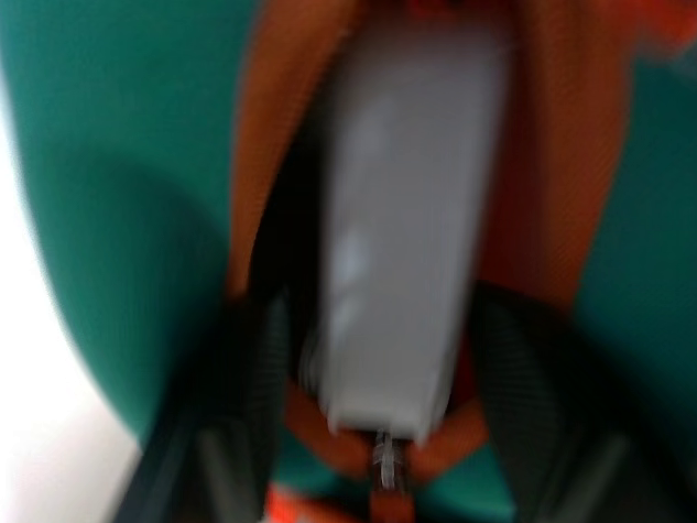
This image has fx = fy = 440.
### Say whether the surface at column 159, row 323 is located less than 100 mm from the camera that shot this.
yes

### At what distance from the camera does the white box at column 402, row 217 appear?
approx. 69 mm

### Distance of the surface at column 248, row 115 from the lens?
approx. 66 mm

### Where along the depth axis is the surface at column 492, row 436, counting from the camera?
approx. 81 mm

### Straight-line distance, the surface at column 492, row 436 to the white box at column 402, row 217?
approx. 46 mm

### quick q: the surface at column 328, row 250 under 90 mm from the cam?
yes

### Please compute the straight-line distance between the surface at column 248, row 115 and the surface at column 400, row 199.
approx. 27 mm

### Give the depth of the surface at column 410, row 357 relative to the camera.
approx. 82 mm

